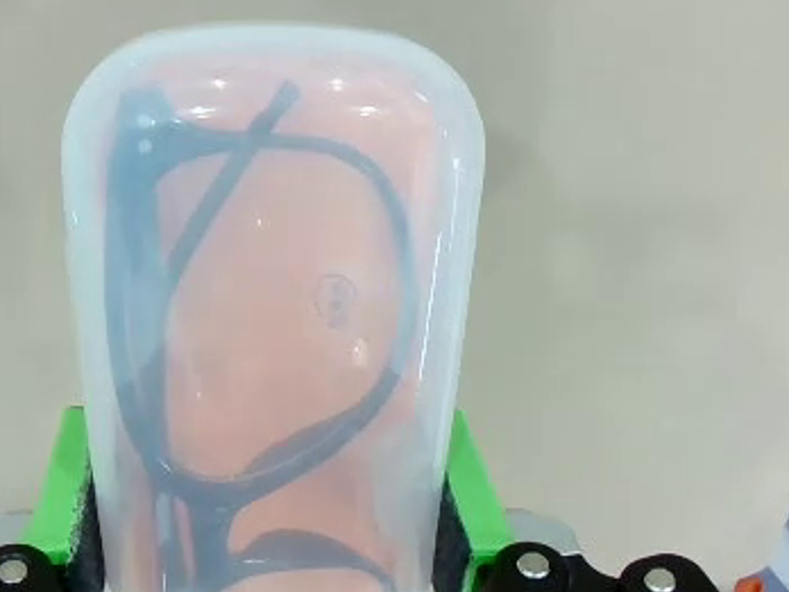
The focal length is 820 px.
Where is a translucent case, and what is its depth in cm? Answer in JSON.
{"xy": [270, 182], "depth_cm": 11.0}
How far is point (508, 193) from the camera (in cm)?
29.2
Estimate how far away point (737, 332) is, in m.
0.326
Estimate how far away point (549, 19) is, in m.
0.272
